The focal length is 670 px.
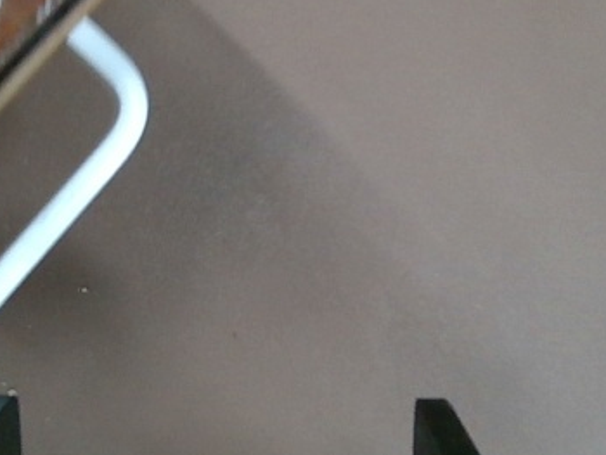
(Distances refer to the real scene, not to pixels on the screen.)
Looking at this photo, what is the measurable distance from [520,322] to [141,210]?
0.716ft

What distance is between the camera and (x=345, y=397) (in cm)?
35.2

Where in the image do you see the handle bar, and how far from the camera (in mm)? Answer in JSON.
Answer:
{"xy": [2, 281], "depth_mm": 292}

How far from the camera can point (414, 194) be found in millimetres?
357

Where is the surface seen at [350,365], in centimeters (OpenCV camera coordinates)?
(2.4, 7.1, 35.2)

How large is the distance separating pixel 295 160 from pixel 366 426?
0.470 feet

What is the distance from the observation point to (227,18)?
1.042 ft

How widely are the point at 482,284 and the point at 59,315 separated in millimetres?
221

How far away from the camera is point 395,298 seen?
0.358 metres

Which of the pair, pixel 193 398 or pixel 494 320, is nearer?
pixel 193 398

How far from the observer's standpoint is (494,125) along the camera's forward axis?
14.60 inches

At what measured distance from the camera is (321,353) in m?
0.346

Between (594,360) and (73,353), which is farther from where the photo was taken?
(594,360)

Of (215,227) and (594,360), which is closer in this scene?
(215,227)

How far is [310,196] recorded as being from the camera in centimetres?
33.8

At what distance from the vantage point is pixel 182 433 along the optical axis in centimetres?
32.5

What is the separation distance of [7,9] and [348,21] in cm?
24.1

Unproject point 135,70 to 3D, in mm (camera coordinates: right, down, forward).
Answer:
(-78, -74, 305)
